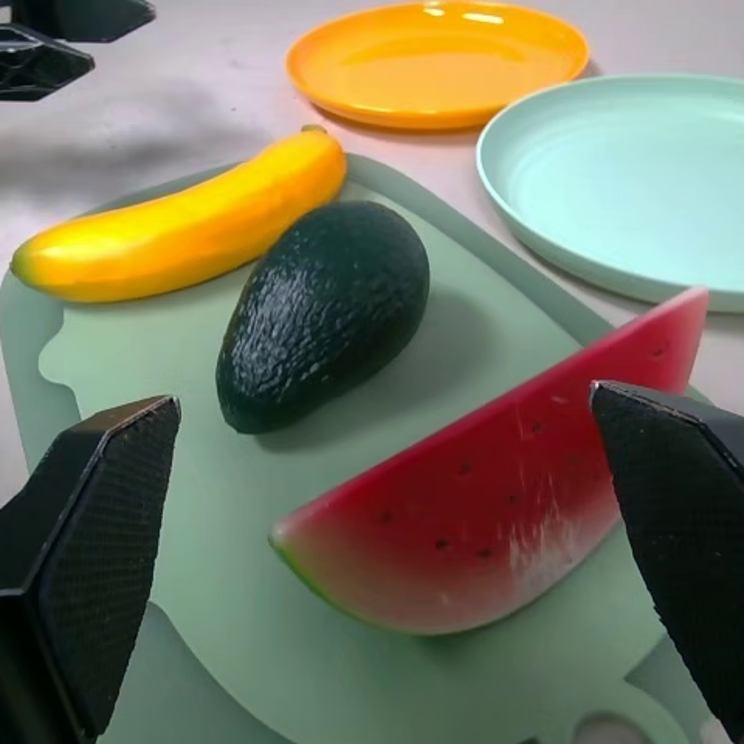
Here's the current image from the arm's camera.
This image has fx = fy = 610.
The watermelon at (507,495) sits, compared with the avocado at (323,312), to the right in the photo.
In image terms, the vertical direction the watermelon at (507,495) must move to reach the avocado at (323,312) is up.
